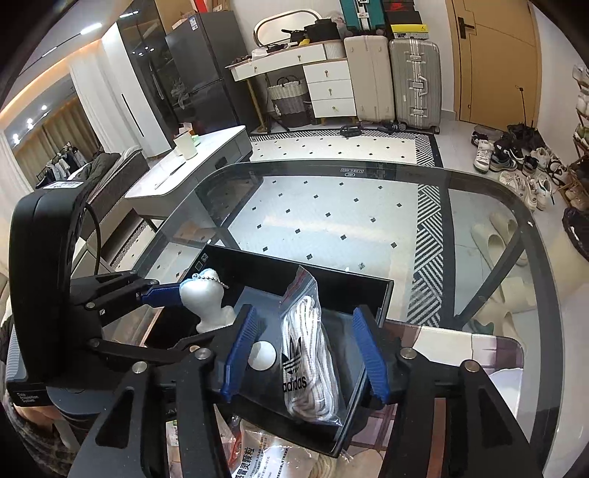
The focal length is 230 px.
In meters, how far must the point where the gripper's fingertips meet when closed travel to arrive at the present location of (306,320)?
0.035

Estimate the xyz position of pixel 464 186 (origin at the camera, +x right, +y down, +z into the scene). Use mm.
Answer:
(286, -122, 319)

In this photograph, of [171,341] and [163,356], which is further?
[171,341]

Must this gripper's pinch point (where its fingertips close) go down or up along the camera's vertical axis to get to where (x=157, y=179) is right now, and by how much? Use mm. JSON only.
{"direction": "up", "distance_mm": 402}

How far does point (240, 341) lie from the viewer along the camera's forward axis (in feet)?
0.281

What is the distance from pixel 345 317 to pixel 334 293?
39mm

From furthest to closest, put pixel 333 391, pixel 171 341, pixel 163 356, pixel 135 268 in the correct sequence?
pixel 135 268 > pixel 171 341 > pixel 333 391 > pixel 163 356

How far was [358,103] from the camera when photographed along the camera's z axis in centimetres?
136.0

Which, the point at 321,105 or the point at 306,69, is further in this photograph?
the point at 321,105

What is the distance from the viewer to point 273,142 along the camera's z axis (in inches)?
64.28

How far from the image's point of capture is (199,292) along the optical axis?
15.7cm

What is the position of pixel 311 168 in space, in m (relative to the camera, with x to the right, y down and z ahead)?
(0.011, -0.171, 0.425)

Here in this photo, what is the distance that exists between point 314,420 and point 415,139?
1628 millimetres

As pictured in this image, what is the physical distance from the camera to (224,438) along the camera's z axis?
0.483 ft

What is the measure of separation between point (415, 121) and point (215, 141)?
1327 mm

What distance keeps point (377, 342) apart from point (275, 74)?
239.8 centimetres

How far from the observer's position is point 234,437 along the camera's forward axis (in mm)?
148

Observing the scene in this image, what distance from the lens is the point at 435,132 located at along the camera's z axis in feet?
4.164

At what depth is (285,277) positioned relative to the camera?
0.647 feet

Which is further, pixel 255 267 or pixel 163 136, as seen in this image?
pixel 163 136

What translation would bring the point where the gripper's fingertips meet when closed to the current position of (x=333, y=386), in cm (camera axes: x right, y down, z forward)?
(1.7, 5.0, 0.0)

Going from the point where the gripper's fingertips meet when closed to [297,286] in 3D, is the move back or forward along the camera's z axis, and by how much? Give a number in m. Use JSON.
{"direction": "forward", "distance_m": 0.060}

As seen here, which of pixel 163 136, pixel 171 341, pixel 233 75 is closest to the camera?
pixel 171 341

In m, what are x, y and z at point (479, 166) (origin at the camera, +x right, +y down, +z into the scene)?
(0.982, -0.499, 0.925)

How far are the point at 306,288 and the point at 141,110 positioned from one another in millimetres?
3331

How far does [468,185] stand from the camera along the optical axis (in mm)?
315

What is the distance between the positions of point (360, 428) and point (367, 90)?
69.10 inches
